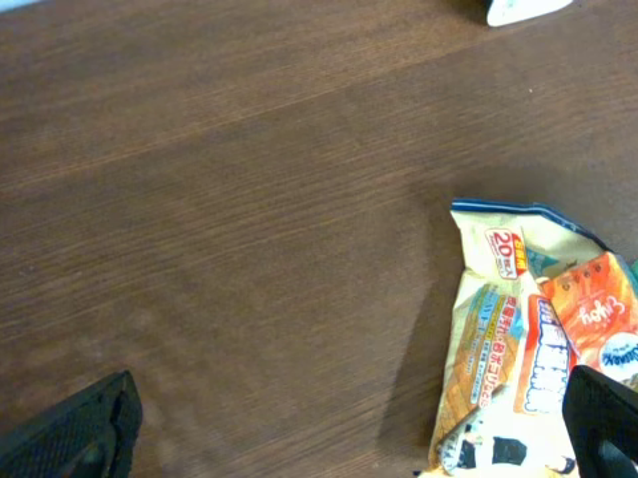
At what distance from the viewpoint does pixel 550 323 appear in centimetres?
28.0

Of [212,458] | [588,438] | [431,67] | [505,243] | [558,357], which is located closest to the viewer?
[588,438]

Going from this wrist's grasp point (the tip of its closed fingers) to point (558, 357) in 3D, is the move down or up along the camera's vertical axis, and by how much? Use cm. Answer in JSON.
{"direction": "down", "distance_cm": 4.6}

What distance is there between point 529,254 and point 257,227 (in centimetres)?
21.2

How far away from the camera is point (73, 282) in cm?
35.1

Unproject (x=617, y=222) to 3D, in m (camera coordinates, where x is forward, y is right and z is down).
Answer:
(0.348, 0.256, -0.014)

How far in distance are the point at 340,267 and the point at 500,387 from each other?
0.480 feet

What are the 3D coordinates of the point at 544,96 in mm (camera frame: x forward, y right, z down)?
(360, 197, -125)

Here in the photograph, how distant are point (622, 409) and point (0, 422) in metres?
0.411

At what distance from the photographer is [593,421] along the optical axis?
3.03 inches

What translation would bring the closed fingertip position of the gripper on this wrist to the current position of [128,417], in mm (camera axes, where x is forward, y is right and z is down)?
(1, -48, 5)

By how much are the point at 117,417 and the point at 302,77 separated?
32.4 centimetres

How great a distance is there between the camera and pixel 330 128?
36.0cm

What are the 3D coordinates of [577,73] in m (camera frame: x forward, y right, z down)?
(0.362, 0.229, -0.147)

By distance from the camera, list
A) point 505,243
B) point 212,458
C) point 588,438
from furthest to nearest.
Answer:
1. point 212,458
2. point 505,243
3. point 588,438

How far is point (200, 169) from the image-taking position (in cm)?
35.8

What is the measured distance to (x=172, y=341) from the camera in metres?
0.345

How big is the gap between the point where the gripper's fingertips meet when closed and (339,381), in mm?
256

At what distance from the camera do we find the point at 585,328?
10.80 inches

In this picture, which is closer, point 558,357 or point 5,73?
point 558,357

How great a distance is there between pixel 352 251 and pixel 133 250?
173mm

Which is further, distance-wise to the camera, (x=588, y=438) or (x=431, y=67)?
(x=431, y=67)

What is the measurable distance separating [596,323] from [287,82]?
0.973 ft

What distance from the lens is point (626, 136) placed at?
0.356 meters

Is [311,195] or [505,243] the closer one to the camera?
[505,243]

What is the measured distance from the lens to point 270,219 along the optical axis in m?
0.353

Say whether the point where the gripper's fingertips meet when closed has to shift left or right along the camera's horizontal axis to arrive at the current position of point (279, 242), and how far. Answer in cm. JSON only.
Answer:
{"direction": "left", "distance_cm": 3.8}
